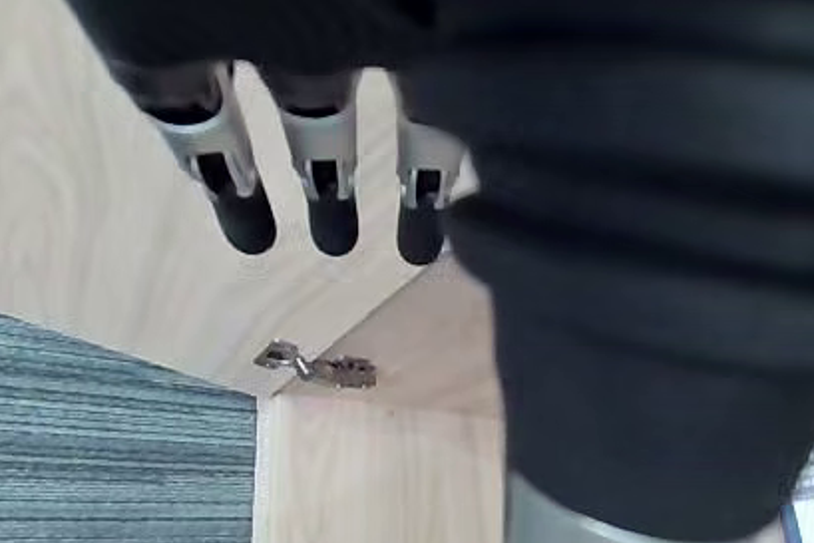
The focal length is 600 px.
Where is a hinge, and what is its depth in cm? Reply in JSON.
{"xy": [349, 370], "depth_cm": 50.2}
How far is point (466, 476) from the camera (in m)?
0.664
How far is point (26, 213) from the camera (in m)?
0.342
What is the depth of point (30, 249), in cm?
38.2
